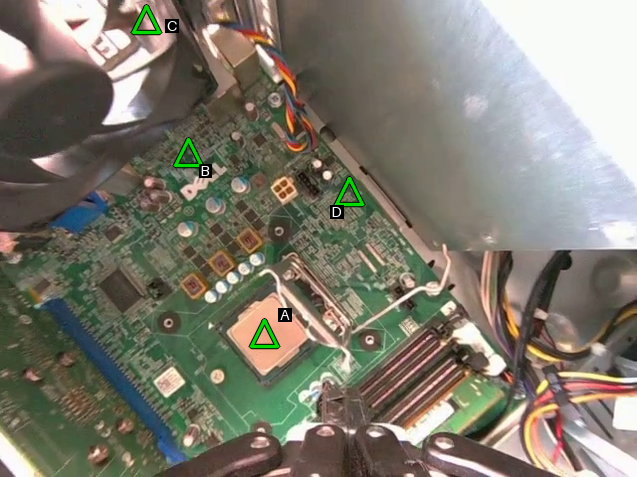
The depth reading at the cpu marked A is 0.20 metres.
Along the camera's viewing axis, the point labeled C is 0.13 metres out.
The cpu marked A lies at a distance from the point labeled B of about 0.10 metres.
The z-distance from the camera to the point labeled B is 0.21 metres.
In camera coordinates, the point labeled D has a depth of 0.21 metres.
